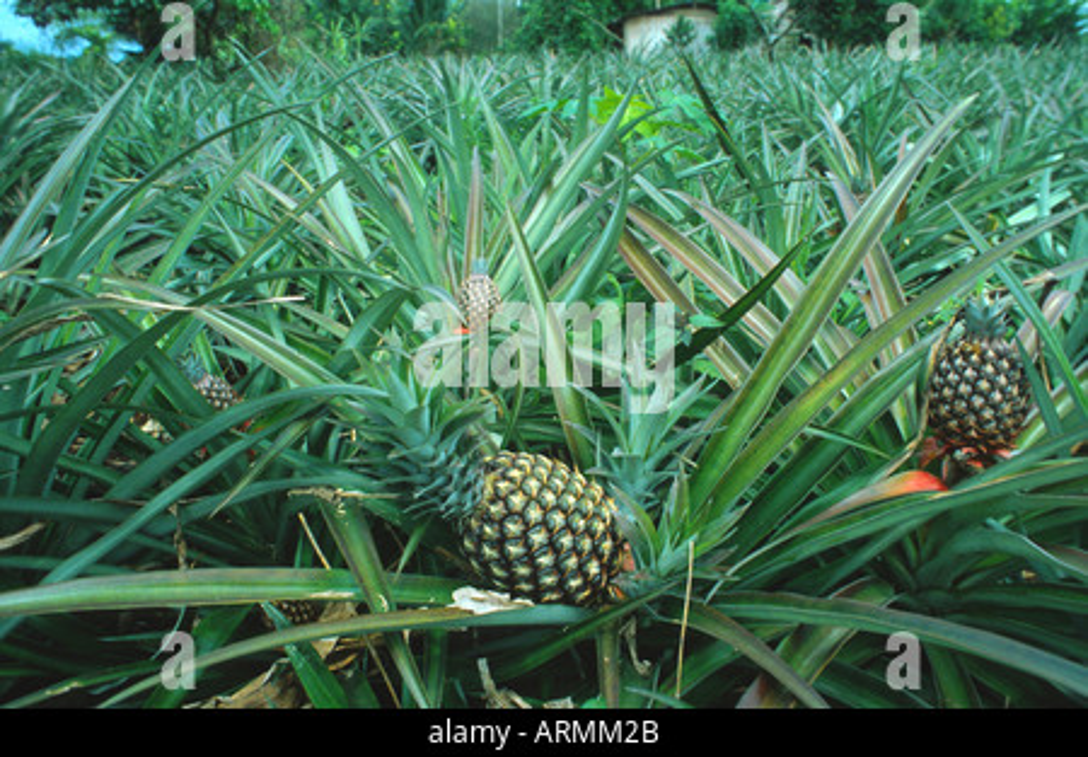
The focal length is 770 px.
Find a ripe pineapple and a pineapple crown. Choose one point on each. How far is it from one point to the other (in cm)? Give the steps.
Ripe pineapple: at (496, 499), depth: about 65.7 cm
Pineapple crown: at (424, 441), depth: about 65.1 cm
Offset in the image plane: about 7.9 cm
Depth offset = 65.7 - 65.1 = 0.6 cm
Distance = sqrt(offset in the image plane^2 + depth offset^2) = sqrt(7.9^2 + 0.6^2) = 7.9 cm
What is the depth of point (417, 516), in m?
0.726
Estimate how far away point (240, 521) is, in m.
0.770
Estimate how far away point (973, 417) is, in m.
0.741
